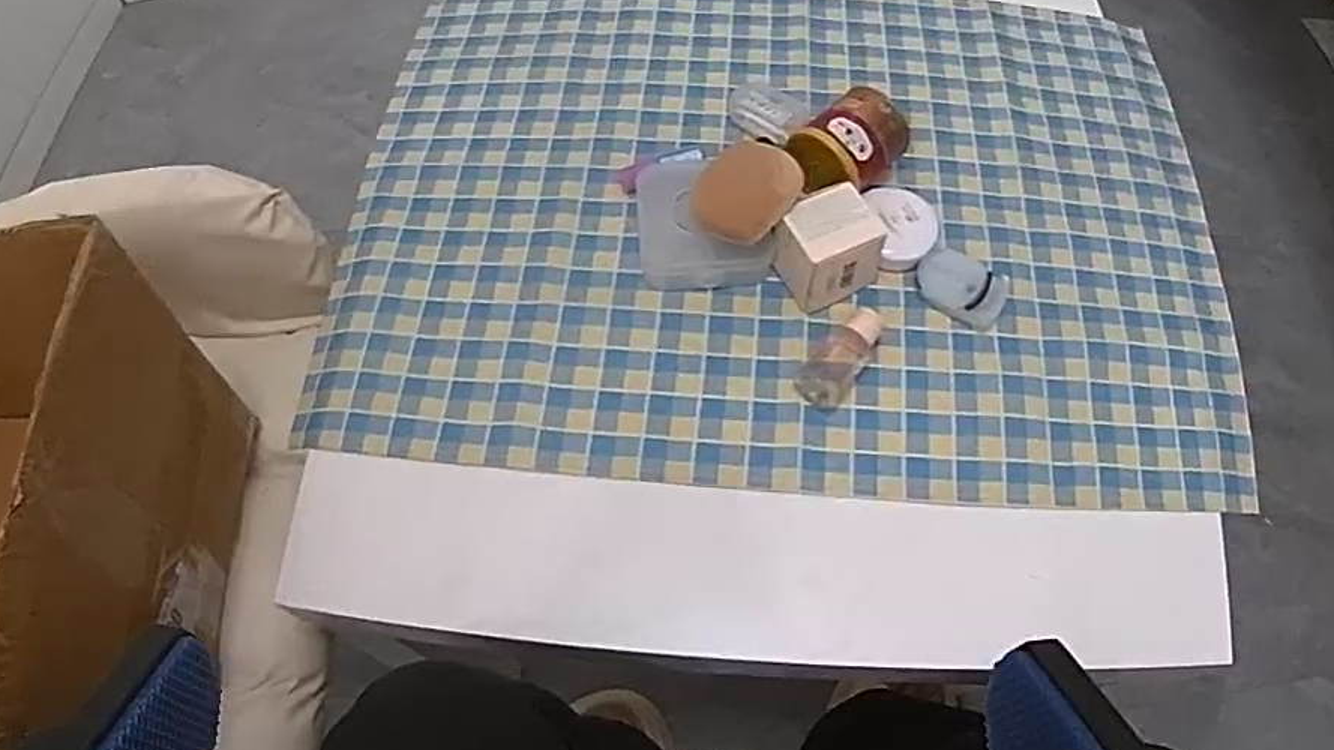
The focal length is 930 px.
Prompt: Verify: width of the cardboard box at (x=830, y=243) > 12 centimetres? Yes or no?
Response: No

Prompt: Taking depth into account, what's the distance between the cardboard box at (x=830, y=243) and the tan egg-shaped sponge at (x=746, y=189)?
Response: 6.0 centimetres

